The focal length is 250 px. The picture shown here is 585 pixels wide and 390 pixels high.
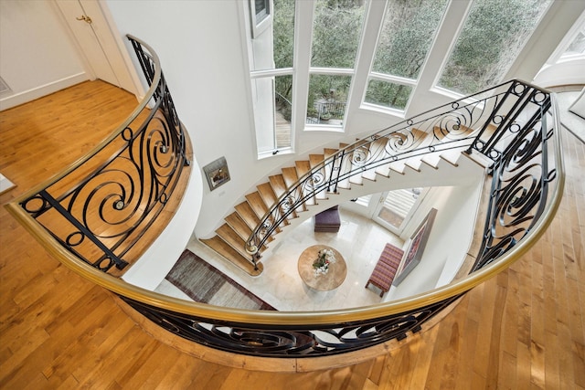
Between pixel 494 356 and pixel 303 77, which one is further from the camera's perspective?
pixel 303 77

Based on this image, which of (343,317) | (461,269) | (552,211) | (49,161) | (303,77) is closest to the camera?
(343,317)

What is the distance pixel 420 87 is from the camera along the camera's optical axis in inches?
185

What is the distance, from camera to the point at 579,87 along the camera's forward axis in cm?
482

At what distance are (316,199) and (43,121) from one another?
13.7ft

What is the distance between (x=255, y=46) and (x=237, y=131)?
153cm

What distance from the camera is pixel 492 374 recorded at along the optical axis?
4.95 feet

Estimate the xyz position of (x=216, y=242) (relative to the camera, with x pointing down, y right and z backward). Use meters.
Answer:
(1.09, -1.75, -5.84)

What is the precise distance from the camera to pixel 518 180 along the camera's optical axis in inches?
73.5

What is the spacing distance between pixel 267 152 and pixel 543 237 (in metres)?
4.80

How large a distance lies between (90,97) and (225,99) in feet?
6.29

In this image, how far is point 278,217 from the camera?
5.56 metres

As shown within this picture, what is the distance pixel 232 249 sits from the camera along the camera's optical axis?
5754mm

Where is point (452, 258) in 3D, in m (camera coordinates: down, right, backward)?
(0.67, 1.68, -2.67)

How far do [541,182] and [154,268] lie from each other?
2.88m

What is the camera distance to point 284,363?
1539 mm

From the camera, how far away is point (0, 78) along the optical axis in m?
3.24

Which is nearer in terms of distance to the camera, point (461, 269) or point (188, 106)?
point (461, 269)

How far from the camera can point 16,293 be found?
1822 millimetres

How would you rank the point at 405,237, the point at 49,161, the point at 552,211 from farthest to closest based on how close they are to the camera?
the point at 405,237 > the point at 49,161 > the point at 552,211

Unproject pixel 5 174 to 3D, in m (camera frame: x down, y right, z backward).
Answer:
(-0.21, -2.94, -2.61)

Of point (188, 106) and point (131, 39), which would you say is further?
point (188, 106)

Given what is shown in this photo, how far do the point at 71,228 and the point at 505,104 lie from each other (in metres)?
5.87
